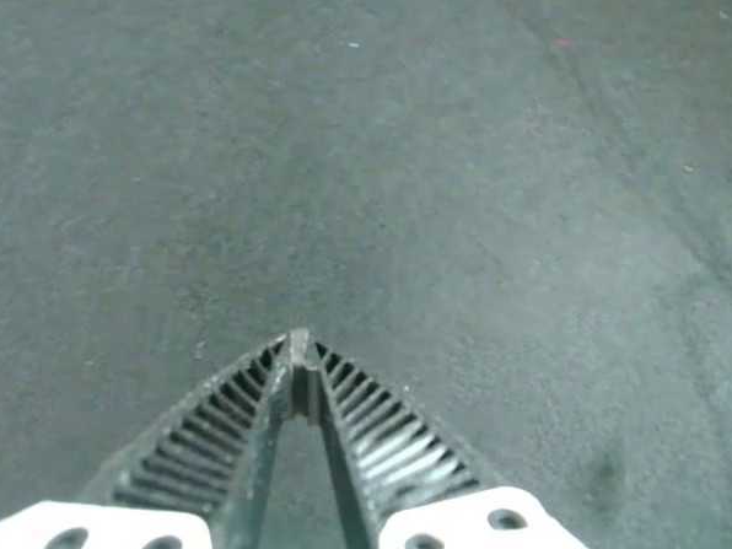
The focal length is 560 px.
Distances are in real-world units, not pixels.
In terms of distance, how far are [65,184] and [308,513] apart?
11.8cm

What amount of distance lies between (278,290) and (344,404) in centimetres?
6.7

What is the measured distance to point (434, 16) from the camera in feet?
0.687

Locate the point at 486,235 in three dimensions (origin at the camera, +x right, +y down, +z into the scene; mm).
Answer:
(40, -13, 183)

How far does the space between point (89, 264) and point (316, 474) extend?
88mm

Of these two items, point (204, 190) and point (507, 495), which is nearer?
point (507, 495)

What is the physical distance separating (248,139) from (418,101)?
6.1 cm

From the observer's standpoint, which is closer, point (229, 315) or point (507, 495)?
point (507, 495)

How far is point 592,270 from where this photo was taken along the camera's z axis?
185 millimetres

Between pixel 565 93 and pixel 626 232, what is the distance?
0.186 ft

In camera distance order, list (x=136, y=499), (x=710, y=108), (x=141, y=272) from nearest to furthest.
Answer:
(x=136, y=499) < (x=141, y=272) < (x=710, y=108)

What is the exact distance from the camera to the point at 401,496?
8.4 cm

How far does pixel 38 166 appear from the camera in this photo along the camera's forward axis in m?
0.166

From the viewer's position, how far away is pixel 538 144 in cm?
19.8

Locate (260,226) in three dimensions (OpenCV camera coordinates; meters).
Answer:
(-0.032, -0.015, 0.171)

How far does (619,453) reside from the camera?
166 millimetres

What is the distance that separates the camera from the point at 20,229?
0.159m

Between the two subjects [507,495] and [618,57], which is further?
[618,57]

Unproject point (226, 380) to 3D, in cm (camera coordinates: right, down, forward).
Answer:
(-2.7, 2.1, 10.9)

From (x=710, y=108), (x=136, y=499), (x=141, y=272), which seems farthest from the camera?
(x=710, y=108)

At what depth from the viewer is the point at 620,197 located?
19.6cm

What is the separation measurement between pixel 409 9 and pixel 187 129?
9.6 cm

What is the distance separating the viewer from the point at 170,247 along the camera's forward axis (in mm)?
165
